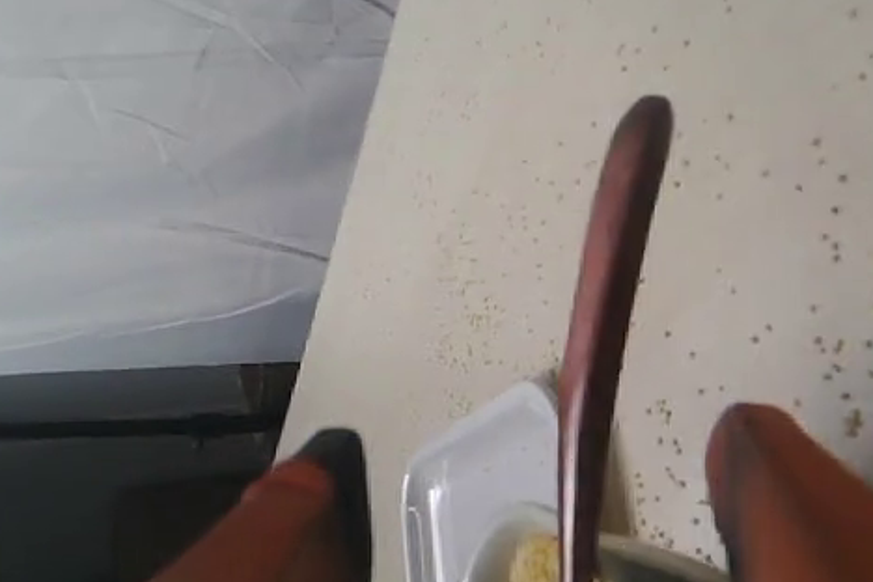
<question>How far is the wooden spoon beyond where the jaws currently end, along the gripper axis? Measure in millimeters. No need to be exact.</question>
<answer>Around 20 millimetres forward.</answer>
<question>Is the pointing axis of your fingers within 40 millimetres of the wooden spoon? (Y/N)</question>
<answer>Y.</answer>
